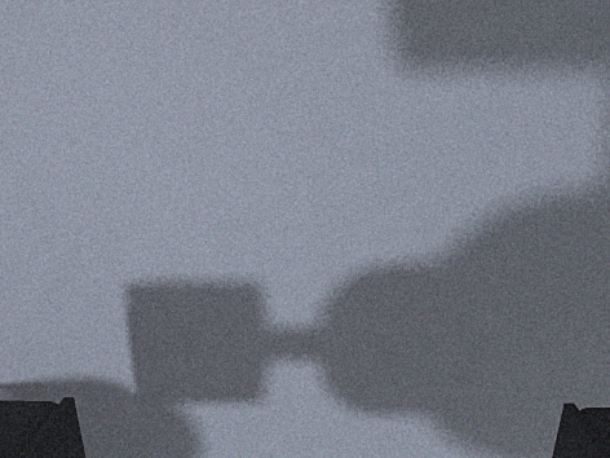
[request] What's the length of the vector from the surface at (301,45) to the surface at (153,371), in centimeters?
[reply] Straight line: 9.0 cm.
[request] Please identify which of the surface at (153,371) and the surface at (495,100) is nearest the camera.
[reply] The closer one is the surface at (495,100).
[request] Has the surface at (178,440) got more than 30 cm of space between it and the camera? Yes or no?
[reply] no
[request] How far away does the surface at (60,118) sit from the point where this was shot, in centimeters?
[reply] The surface at (60,118) sits about 11.3 cm away.
